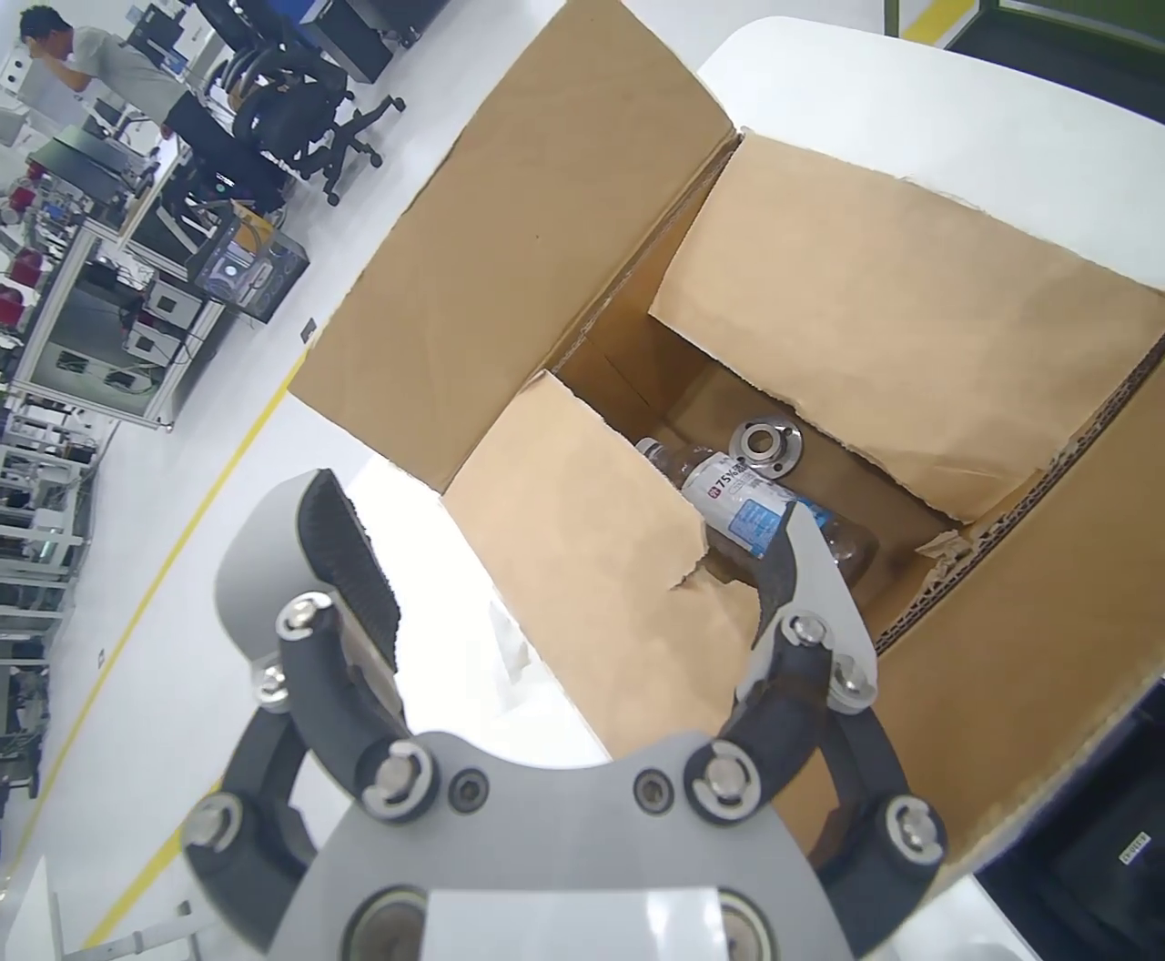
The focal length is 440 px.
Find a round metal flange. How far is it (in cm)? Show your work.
Position in the image: (767, 444)
Edges: (739, 425), (797, 462)
Size in the image = √((797 - 739)² + (462 - 425)²) = 69 px
Real size ≈ 5.6 cm
Depth = focal length × real size / size in the image = 440 × 5.6 / 69 = 35.7 cm
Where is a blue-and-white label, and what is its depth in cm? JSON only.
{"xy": [748, 511], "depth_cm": 29.1}
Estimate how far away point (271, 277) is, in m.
2.298
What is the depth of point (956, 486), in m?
0.184
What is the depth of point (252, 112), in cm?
211.8
